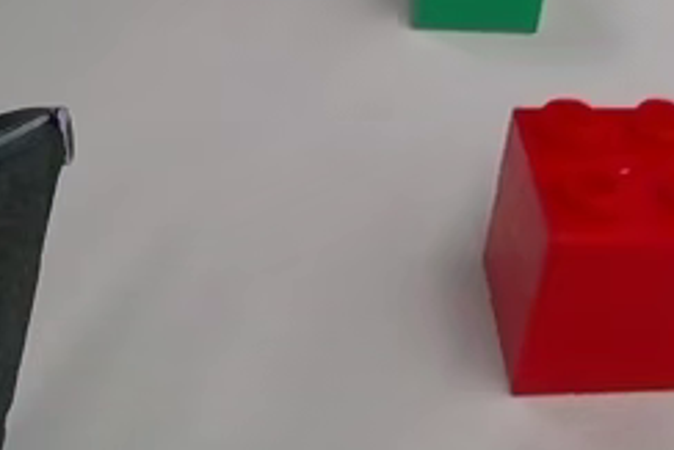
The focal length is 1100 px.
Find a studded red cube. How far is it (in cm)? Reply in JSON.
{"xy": [614, 244], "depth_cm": 16.0}
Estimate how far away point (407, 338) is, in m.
0.194
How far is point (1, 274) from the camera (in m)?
0.084
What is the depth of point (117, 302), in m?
0.194
